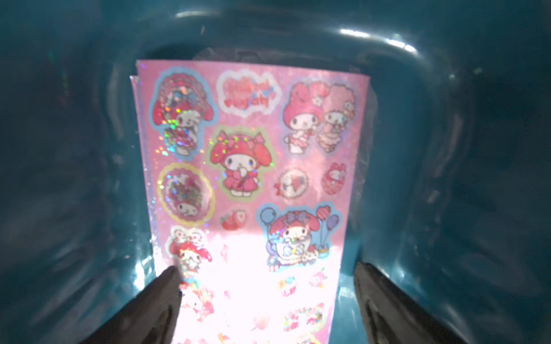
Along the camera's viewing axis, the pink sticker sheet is 75 millimeters out.
